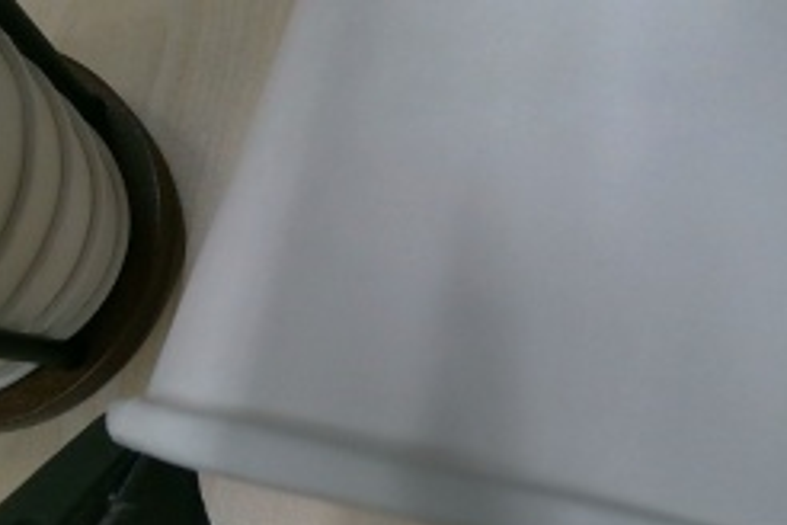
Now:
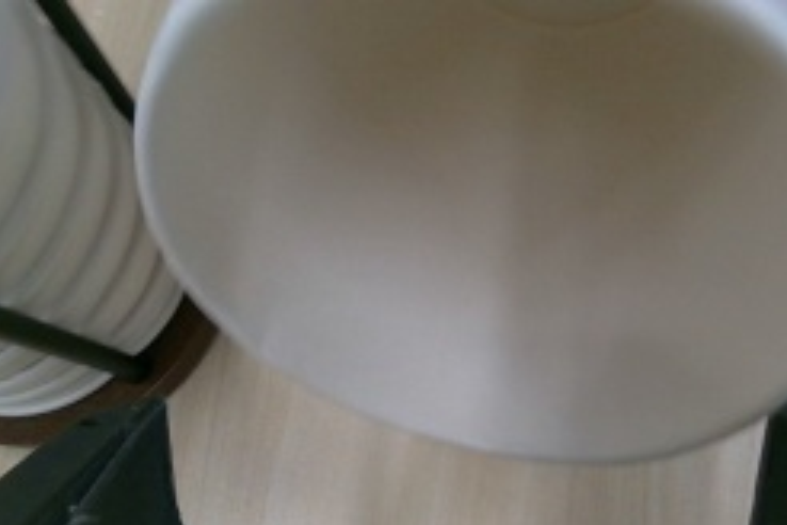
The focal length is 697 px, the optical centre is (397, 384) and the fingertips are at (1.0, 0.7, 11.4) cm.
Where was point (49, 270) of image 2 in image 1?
out of view
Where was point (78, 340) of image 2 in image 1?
[12, 340]
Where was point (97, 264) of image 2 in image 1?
[42, 259]
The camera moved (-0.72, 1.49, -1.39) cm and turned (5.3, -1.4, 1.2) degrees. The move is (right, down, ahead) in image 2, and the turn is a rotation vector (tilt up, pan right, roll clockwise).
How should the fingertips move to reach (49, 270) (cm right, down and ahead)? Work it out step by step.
Same point in image 1: out of view, so can't triangulate
Depth ≈ 14.1 cm
Right of the camera = (x − centre x) × depth ÷ focal length = (49 − 397) × 14.1 ÷ 697 = -7.0 cm
Down from the camera = (y − centre y) × depth ÷ focal length = (270 − 384) × 14.1 ÷ 697 = -2.3 cm
From the fingertips = (right, down, depth) − fingertips = (-7.0, -2.3, 14.1) − (1.0, 0.7, 11.4) = (-8.0, -3.0, 2.7) cm
If I closed now, would that point be between the fingertips? no
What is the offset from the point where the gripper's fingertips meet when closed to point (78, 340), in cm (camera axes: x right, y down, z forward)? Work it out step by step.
Same point in image 1: (12, 340)
Lens distortion: small
Corrected for the turn = (12, 340) rotated by (-5.3, 1.4, -1.2) degrees = (34, 412)
Disparity in y = 412 − 340 = 72 px
Pixels from centre = 412 − 384 = 28 px
Depth = (focal length × move down − pixels from centre × move ahead) ÷ disparity = (697 × 1.49 − 28 × (-1.39)) ÷ 72 = (1038.53 − (-38.92)) ÷ 72 = 1077.45 ÷ 72 = 15.0 cm
Right of the camera = (x − centre x) × depth ÷ focal length = (78 − 397) × 15.0 ÷ 697 = -6.9 cm
Down from the camera = (y − centre y) × depth ÷ focal length = (340 − 384) × 15.0 ÷ 697 = -0.9 cm
From the fingertips = (right, down, depth) − fingertips = (-6.9, -0.9, 15.0) − (1.0, 0.7, 11.4) = (-7.9, -1.6, 3.6) cm
If I closed now, would that point be between the fingertips? no
